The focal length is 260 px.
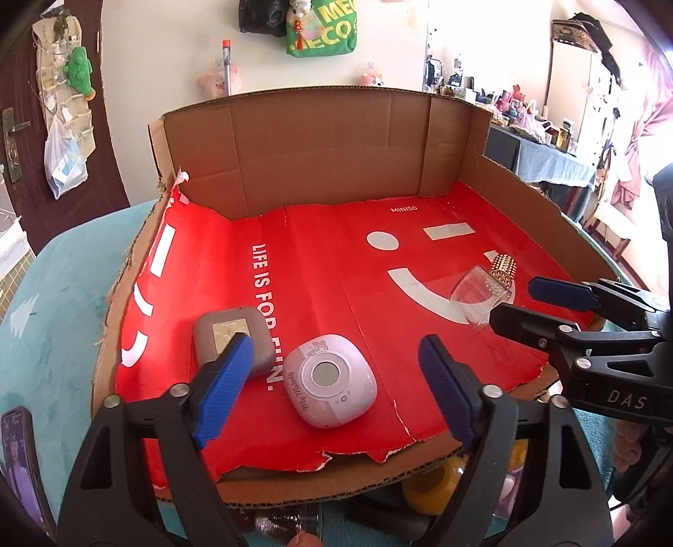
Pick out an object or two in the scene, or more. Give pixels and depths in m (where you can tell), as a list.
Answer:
- pink rounded case [330,381]: 0.124 m
- grey case [229,335]
- red sheet [320,269]: 0.216 m

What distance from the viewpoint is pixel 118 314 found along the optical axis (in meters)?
0.104

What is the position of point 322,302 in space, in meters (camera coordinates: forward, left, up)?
(0.191, 0.008, -0.025)

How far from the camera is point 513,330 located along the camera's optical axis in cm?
11.4

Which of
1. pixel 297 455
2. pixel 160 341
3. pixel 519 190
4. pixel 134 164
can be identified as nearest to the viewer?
pixel 297 455

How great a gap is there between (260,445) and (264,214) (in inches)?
9.16

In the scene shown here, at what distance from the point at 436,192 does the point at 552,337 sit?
0.275 m

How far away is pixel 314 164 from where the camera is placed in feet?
0.855

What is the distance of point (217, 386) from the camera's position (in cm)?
7.6

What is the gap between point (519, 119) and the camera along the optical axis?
36.68 inches

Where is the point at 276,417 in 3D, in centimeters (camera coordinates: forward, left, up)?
(12.8, 3.3, -8.5)

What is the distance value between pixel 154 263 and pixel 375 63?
4.717 feet

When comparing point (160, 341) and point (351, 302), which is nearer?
point (160, 341)

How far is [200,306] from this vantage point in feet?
0.564

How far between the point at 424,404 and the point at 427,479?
0.164ft

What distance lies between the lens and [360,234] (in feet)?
0.847

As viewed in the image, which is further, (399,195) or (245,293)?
(399,195)

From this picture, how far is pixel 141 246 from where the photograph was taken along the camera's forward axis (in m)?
0.144
